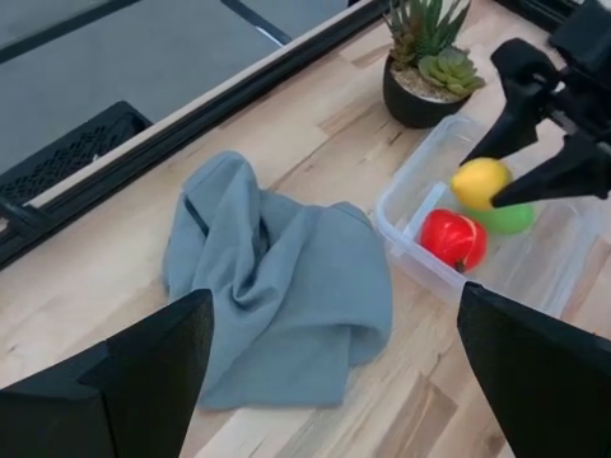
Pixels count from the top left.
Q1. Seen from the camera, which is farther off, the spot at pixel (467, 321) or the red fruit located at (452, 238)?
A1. The red fruit located at (452, 238).

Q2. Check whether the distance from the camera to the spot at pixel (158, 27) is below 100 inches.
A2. Yes.

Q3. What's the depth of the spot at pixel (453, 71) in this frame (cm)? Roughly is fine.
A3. 44 centimeters.

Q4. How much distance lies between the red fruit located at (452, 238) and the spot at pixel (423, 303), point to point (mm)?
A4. 68 millimeters.

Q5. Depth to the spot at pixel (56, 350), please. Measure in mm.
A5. 319 millimeters.

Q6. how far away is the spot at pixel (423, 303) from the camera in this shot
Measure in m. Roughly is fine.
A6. 0.39 meters.

